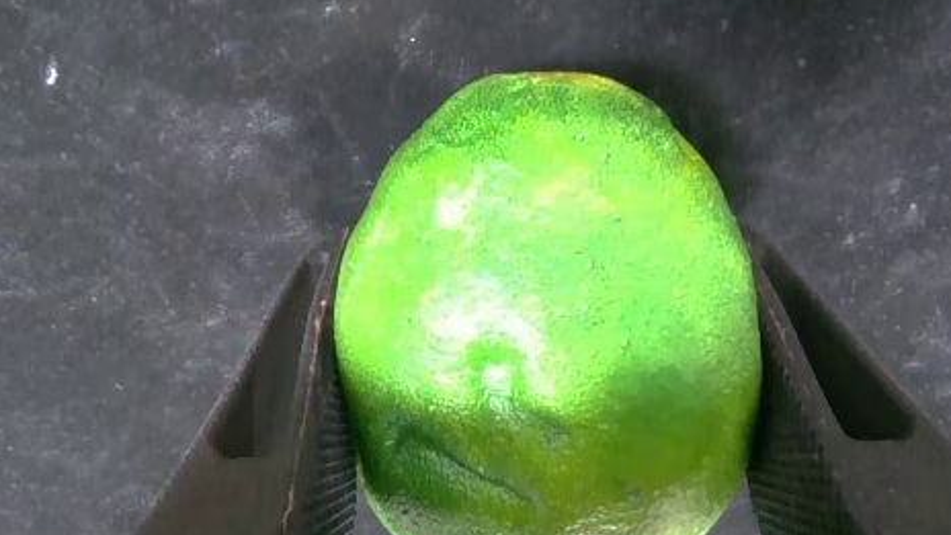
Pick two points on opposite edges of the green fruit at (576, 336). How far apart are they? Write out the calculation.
Real size ≈ 5.8 cm
Edges: (338, 359), (754, 319)
Apparent size = sqrt((754 - 338)^2 + (359 - 319)^2) = 418 px
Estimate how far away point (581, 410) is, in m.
0.080
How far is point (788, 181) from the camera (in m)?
0.125
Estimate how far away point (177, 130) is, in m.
0.112
